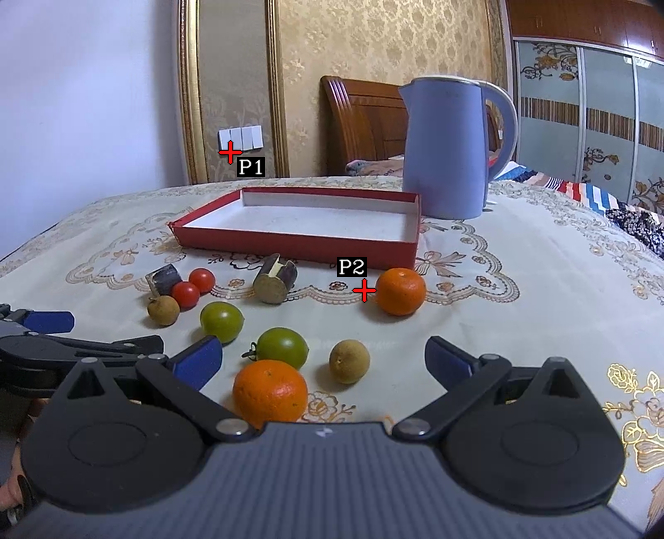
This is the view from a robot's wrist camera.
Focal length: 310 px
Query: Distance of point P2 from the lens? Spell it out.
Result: twelve inches
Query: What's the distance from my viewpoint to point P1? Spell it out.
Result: forty-three inches
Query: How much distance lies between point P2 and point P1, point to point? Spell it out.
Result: thirty-nine inches
